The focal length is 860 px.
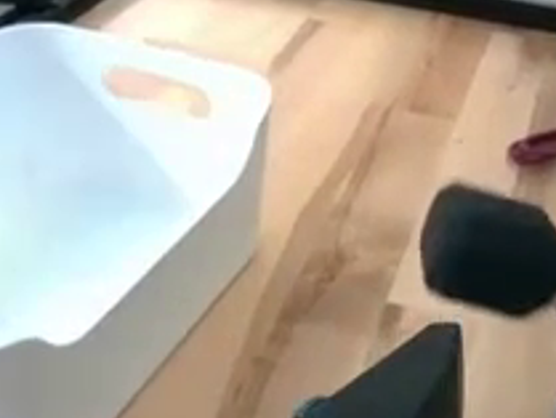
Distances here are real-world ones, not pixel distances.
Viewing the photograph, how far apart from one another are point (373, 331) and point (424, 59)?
268 millimetres

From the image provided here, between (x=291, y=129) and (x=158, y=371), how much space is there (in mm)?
193

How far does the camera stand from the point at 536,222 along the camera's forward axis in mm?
259

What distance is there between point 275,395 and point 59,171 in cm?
18.1

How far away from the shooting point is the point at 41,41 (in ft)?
1.478

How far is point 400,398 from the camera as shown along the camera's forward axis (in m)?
0.082

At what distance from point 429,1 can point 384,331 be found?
35.3 centimetres

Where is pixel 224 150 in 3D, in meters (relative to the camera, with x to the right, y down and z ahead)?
(-0.022, -0.028, 0.427)

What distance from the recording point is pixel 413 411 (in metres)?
0.078

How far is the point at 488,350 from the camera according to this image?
14.64 inches

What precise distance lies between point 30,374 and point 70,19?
1.260ft

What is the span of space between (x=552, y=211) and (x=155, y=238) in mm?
203

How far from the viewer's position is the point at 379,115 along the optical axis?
1.756 ft

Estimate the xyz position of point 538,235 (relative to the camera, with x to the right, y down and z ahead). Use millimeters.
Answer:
(79, 8, 256)

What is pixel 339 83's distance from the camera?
56.7 cm

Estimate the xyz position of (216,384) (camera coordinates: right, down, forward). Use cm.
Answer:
(-2.2, 7.1, 36.8)

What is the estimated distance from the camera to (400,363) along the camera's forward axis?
3.62 inches

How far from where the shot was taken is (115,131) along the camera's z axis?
460 mm
